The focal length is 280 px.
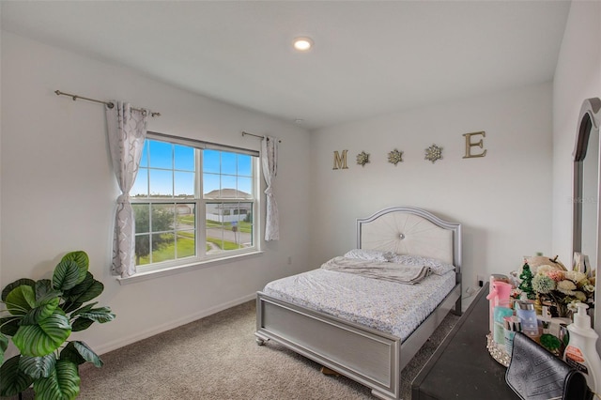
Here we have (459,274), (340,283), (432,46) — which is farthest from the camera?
(459,274)

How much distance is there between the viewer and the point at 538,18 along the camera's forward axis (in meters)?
1.77

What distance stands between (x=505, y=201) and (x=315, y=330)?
2441 mm

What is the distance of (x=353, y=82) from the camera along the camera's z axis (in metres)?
2.72

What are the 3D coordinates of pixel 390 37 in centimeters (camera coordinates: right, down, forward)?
(63, -115, 195)

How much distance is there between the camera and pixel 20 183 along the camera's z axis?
1.98 metres

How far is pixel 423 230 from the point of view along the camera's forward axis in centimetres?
330

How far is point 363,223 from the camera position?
381 centimetres

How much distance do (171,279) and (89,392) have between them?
1.07 m

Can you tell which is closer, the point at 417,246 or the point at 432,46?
the point at 432,46

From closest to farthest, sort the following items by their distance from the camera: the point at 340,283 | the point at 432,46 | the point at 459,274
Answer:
the point at 432,46
the point at 340,283
the point at 459,274

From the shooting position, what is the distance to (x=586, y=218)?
122 cm

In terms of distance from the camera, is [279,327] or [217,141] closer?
[279,327]

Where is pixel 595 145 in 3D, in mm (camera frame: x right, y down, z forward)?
(1182, -220, 1106)

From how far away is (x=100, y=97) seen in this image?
2354mm

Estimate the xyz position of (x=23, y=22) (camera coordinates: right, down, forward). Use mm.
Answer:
(-1838, -1179, 1831)

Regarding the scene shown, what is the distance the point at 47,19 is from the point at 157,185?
146 cm

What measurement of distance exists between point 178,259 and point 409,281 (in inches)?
93.0

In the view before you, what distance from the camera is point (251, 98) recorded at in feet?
10.3

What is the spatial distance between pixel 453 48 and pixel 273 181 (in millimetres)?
2518

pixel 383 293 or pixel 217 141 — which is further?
pixel 217 141

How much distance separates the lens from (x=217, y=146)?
3.24 meters

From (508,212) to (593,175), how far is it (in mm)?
2117
